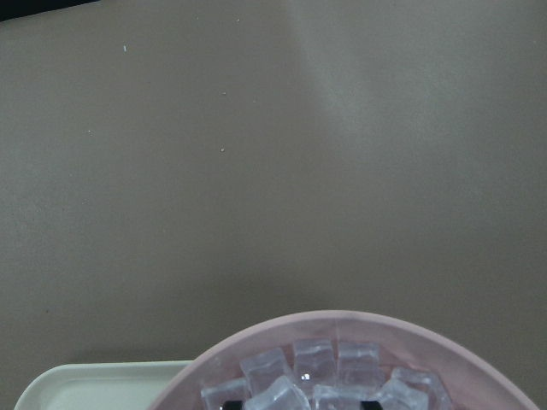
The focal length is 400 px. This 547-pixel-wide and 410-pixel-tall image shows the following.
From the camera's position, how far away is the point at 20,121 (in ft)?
1.20

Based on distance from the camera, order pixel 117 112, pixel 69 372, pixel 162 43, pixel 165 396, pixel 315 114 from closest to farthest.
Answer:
pixel 165 396, pixel 69 372, pixel 315 114, pixel 117 112, pixel 162 43

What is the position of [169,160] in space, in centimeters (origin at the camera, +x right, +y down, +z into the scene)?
(-8.8, -4.0, 33.4)

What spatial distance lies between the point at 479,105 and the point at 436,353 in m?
0.23

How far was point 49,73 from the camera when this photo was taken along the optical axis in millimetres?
385

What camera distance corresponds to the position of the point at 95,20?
40.7 cm

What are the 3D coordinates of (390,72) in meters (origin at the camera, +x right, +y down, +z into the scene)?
(0.101, -0.118, 0.345)

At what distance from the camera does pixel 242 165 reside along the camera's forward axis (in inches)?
12.79

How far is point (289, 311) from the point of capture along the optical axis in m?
0.28

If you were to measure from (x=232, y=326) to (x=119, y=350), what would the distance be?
0.268 feet

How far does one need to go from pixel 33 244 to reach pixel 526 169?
387 millimetres

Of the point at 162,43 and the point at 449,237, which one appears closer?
the point at 449,237

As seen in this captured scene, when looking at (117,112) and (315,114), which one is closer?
(315,114)

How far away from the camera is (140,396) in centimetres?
26.3

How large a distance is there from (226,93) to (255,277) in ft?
0.55

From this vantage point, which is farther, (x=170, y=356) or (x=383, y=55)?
(x=383, y=55)

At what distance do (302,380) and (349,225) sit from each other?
0.14m

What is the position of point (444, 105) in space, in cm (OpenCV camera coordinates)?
(14.0, -8.4, 32.7)

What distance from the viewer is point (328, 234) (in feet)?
0.97

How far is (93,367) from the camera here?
267 millimetres

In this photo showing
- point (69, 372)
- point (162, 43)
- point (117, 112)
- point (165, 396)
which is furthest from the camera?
point (162, 43)

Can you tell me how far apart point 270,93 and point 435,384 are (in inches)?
10.20

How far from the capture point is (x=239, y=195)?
0.32m
